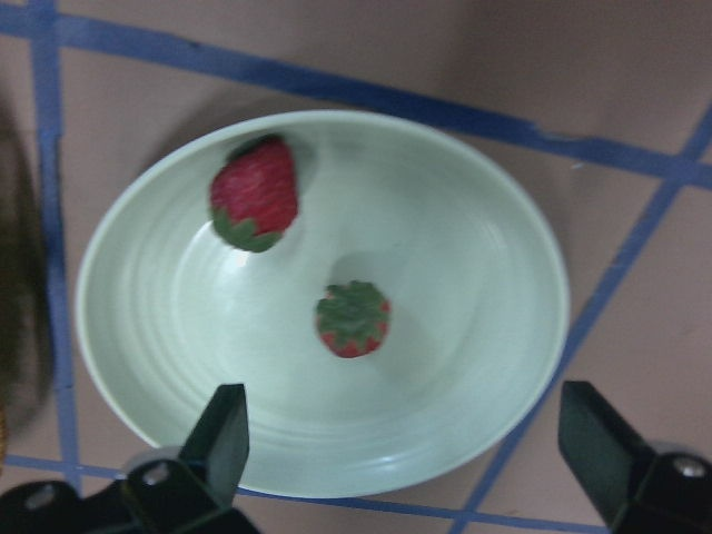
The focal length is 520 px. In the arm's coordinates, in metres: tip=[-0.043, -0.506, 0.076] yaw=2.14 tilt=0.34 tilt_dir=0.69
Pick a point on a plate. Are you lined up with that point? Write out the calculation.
Plate: pixel (408, 211)
Spot straight below the gripper: (388, 274)
Error right in the picture ≈ 0.008 m
Error up in the picture ≈ 0.029 m
Picture right, in the arm's axes = (cos(yaw), sin(yaw)) = (cos(2.14), sin(2.14)) = (-0.539, 0.842)
Picture up, in the arm's axes = (-sin(yaw), cos(yaw)) = (-0.842, -0.539)
Move = error right · picture right + error up · picture up = 0.008 · (-0.539, 0.842) + 0.029 · (-0.842, -0.539) = (-0.029, -0.009) m
New position = tip + move = (-0.043, -0.506) + (-0.029, -0.009) = (-0.072, -0.515) m
Distance to move = √((-0.029)² + (-0.009)²) = 0.030 m
Lined up (within 0.02 m)? 0.030 ≥ 0.02, so no
